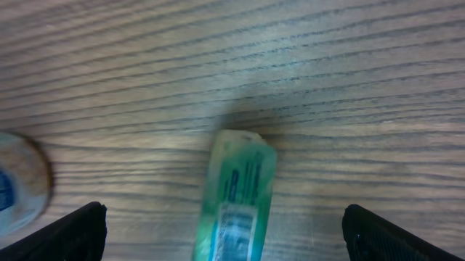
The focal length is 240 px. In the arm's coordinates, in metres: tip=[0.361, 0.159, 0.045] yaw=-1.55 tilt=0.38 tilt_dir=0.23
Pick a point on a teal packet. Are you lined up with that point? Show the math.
Teal packet: pixel (231, 230)
Going straight down, the gripper lands at: (230, 213)
Error right in the picture ≈ 0.000 m
Error up in the picture ≈ -0.007 m
Picture right, in the arm's axes = (cos(yaw), sin(yaw)) = (cos(-1.55), sin(-1.55)) = (0.021, -1.000)
Picture up, in the arm's axes = (-sin(yaw), cos(yaw)) = (1.000, 0.021)
Move = error right × picture right + error up × picture up = 0.000 × (0.021, -1.000) + (-0.007) × (1.000, 0.021) = (-0.007, 0.000) m
New position = tip + move = (0.361, 0.159) + (-0.007, 0.000) = (0.354, 0.159) m
Distance to move = √((-0.007)² + 0.000²) = 0.007 m
Lined up (within 0.02 m)? 0.007 < 0.02, so yes
